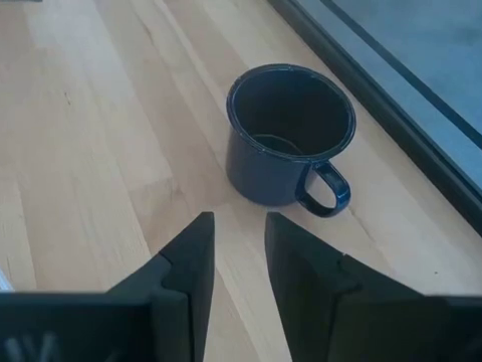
[INFO] the black mug forward offset from fingertips along the gripper's axis: 23 cm
[INFO] the black mug L/R of the jaws: right
